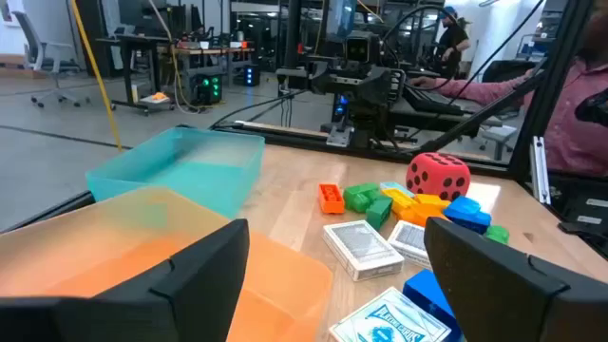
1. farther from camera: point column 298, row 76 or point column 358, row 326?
Point column 298, row 76.
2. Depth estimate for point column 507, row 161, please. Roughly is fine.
750 millimeters.
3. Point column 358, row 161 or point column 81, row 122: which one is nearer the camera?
Point column 358, row 161.
